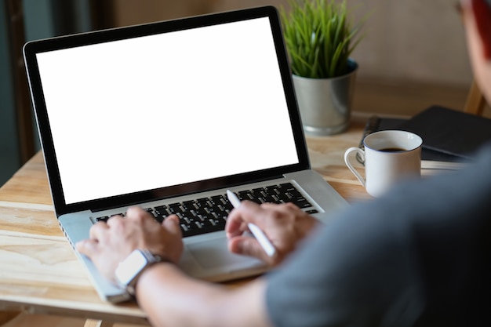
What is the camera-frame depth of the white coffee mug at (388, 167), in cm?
134.3
